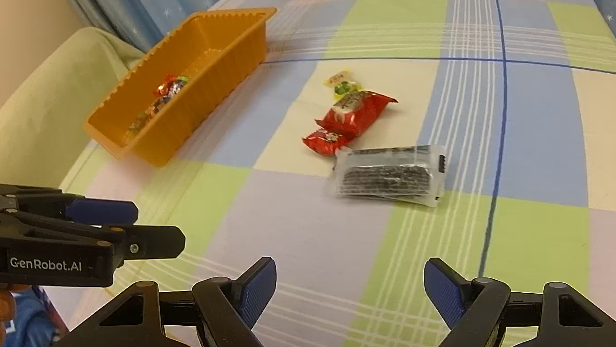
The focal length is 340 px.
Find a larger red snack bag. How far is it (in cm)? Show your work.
Pixel: (357, 110)
Edges: (343, 96), (369, 126)
Size in the image = sqrt((369 - 343)**2 + (126 - 96)**2) = 40 px
True size ~ 3.6 cm
Distance = focal length * true size / size in the image = 340 * 3.6 / 40 = 30.6 cm
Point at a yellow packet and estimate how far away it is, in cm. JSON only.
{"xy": [342, 81], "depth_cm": 34.7}
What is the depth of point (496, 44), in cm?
33.9
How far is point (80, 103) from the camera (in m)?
1.022
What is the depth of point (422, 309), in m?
0.201
